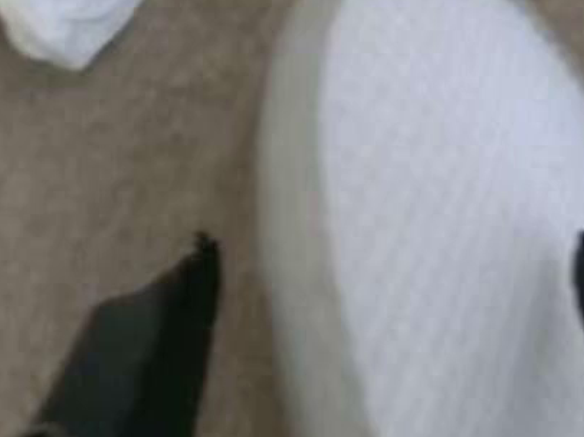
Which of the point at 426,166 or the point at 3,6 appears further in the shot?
the point at 3,6

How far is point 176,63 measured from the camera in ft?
0.529

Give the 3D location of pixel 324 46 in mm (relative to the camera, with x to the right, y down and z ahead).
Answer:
(6, -21, 120)

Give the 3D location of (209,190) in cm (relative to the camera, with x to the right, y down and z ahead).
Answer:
(-1.8, -0.4, 15.8)

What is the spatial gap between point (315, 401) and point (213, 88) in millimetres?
75

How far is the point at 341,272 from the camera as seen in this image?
0.107 meters

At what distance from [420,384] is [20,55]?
0.338ft

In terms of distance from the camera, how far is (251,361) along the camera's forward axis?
0.506 feet

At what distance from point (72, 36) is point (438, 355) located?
0.092 metres

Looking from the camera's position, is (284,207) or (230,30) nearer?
(284,207)

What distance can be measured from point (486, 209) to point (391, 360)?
31 millimetres

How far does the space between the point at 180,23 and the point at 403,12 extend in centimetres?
5.6

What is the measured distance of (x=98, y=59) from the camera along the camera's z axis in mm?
159

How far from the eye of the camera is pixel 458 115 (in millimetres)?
126

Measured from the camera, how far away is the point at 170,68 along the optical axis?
0.528 feet

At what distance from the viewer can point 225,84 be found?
0.162 m

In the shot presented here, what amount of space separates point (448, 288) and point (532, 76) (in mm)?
49

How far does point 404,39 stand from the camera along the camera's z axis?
4.99 inches

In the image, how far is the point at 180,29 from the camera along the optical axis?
0.533ft

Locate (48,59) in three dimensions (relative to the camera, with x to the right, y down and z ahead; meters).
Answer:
(-0.052, -0.025, 0.158)
